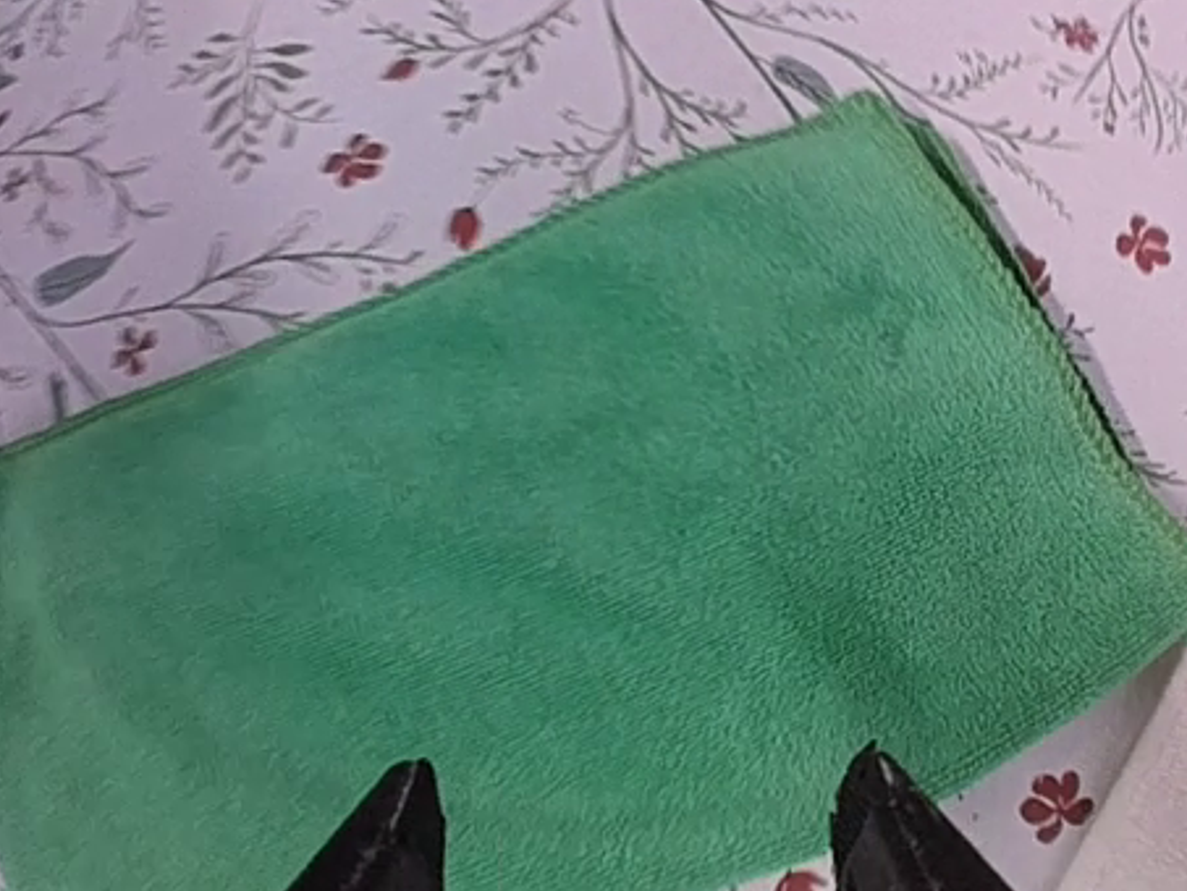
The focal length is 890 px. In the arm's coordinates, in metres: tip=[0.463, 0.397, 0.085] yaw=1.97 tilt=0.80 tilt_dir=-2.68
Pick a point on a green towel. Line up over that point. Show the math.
Green towel: pixel (724, 480)
Spot straight below the gripper: (664, 743)
Offset right in the picture ≈ 0.013 m
Offset up in the picture ≈ 0.052 m
Picture right, in the arm's axes = (cos(yaw), sin(yaw)) = (cos(1.97), sin(1.97)) = (-0.389, 0.921)
Picture up, in the arm's axes = (-sin(yaw), cos(yaw)) = (-0.921, -0.389)
Move = offset right × picture right + offset up × picture up = 0.013 × (-0.389, 0.921) + 0.052 × (-0.921, -0.389) = (-0.053, -0.008) m
Target = tip + move = (0.463, 0.397) + (-0.053, -0.008) = (0.410, 0.389) m
Length of the move = √((-0.053)² + (-0.008)²) = 0.054 m
Lined up before the move (within 0.02 m)? 0.054 ≥ 0.02, so no
